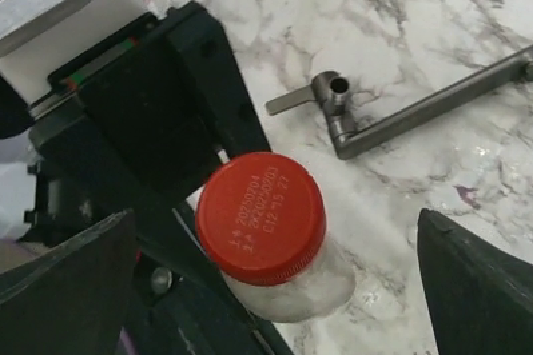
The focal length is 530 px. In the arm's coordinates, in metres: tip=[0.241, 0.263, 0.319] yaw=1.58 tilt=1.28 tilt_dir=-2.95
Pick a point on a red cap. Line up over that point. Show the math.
Red cap: at (261, 218)
Spot straight below the gripper: (280, 223)
Offset right in the picture ≈ -0.005 m
Offset up in the picture ≈ 0.002 m
Picture right, in the arm's axes = (cos(yaw), sin(yaw)) = (cos(1.58), sin(1.58)) = (-0.009, 1.000)
Picture up, in the arm's axes = (-sin(yaw), cos(yaw)) = (-1.000, -0.009)
Move = offset right × picture right + offset up × picture up = -0.005 × (-0.009, 1.000) + 0.002 × (-1.000, -0.009) = (-0.002, -0.005) m
New position = tip + move = (0.241, 0.263) + (-0.002, -0.005) = (0.239, 0.258) m
Distance to move = √((-0.002)² + (-0.005)²) = 0.005 m
Lined up to begin with (within 0.02 m)? 0.005 < 0.02, so yes
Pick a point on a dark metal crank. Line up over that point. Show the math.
Dark metal crank: at (437, 104)
Spot straight below the gripper: (280, 223)
Offset right in the picture ≈ -0.023 m (measured parallel to the ground, though from here the point appears right of the landing spot)
Offset up in the picture ≈ 0.157 m
Picture right, in the arm's axes = (cos(yaw), sin(yaw)) = (cos(1.58), sin(1.58)) = (-0.009, 1.000)
Picture up, in the arm's axes = (-sin(yaw), cos(yaw)) = (-1.000, -0.009)
Move = offset right × picture right + offset up × picture up = -0.023 × (-0.009, 1.000) + 0.157 × (-1.000, -0.009) = (-0.157, -0.024) m
New position = tip + move = (0.241, 0.263) + (-0.157, -0.024) = (0.084, 0.239) m
Distance to move = √((-0.157)² + (-0.024)²) = 0.159 m
Lined up to begin with (within 0.02 m)? 0.159 ≥ 0.02, so no
